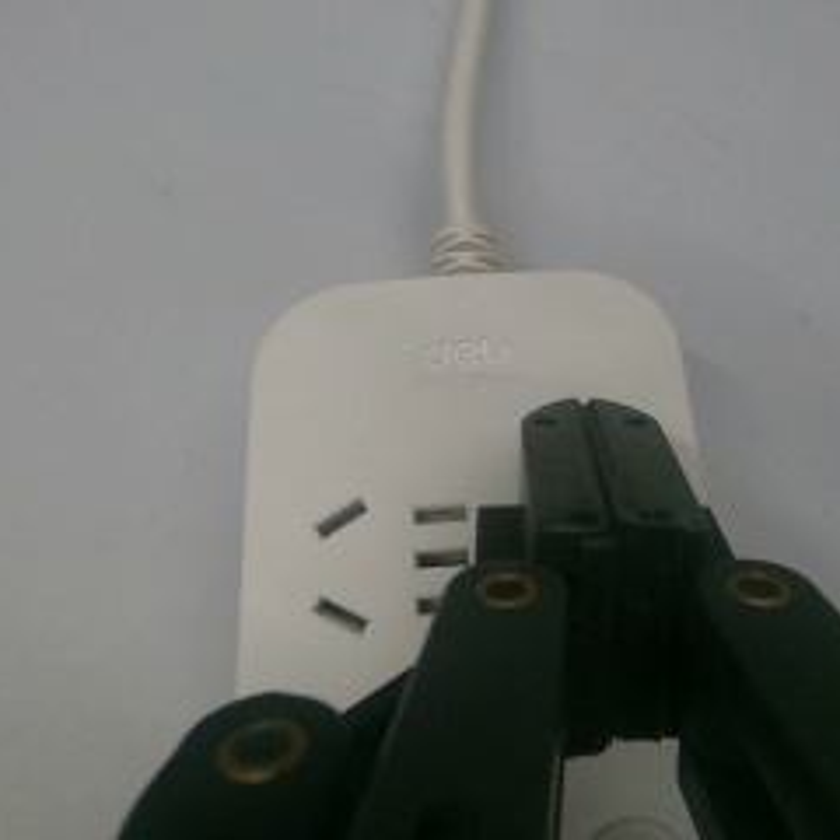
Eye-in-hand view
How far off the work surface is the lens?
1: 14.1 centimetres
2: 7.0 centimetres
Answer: 1
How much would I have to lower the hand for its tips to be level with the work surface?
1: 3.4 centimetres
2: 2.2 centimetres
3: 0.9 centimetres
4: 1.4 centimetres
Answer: 1
